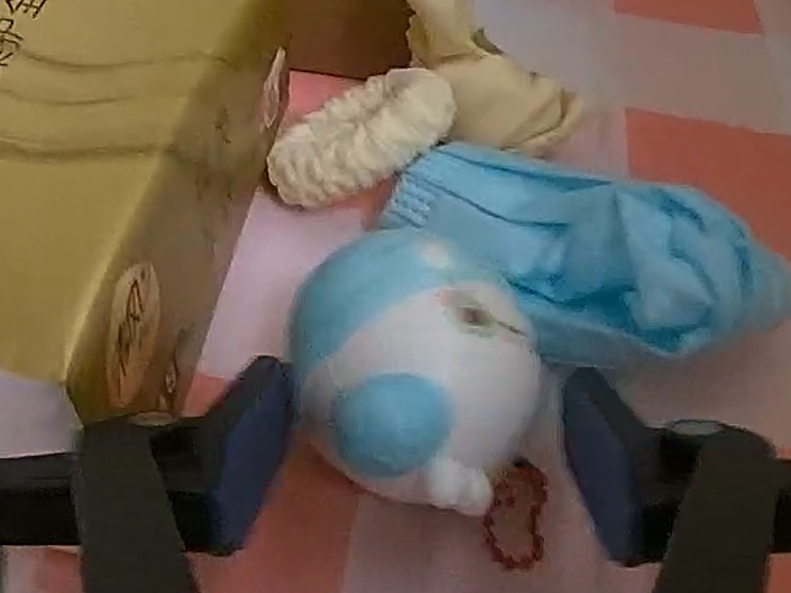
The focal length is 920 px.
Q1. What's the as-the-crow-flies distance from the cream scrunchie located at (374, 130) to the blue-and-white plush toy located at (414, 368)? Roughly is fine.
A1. ~0.08 m

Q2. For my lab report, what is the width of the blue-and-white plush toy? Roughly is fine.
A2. That'd be about 0.05 m.

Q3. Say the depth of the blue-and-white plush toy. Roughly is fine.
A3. The depth is 0.14 m.

